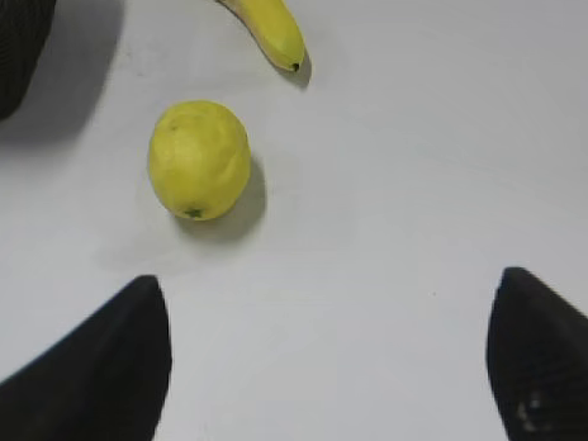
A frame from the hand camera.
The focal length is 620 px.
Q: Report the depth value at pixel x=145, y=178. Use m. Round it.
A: 0.45 metres
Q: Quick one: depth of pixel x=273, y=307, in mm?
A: 385 millimetres
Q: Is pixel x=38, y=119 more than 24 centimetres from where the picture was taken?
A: yes
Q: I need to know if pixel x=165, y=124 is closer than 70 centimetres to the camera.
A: yes
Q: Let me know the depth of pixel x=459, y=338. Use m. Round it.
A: 0.36 metres
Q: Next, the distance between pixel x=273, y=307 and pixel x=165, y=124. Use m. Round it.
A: 0.13 metres
